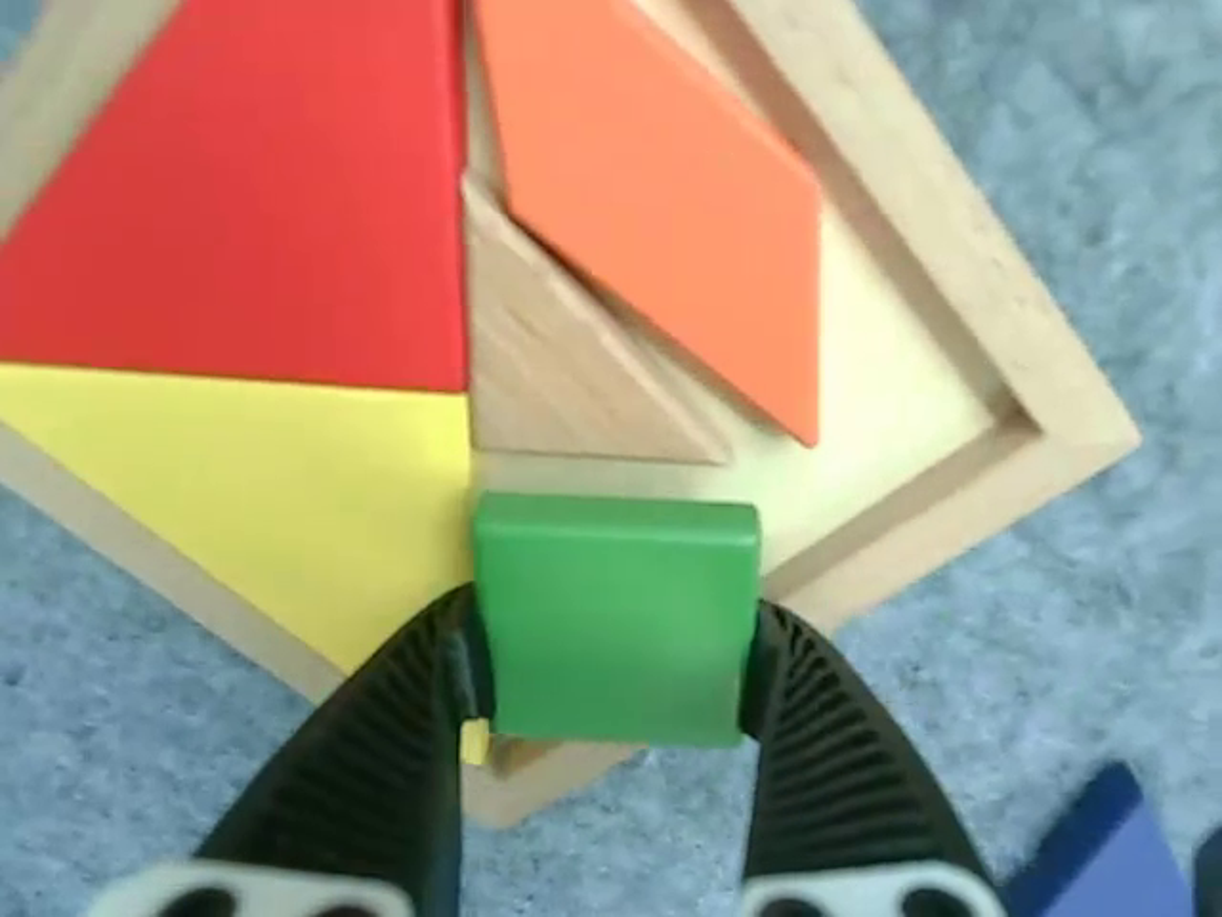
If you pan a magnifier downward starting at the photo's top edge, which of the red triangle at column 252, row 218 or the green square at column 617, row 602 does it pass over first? the red triangle
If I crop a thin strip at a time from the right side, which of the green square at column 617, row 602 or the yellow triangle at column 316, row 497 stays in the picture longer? the yellow triangle
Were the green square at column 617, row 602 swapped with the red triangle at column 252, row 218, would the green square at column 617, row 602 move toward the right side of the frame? no
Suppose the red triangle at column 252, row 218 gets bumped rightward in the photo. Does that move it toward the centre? yes
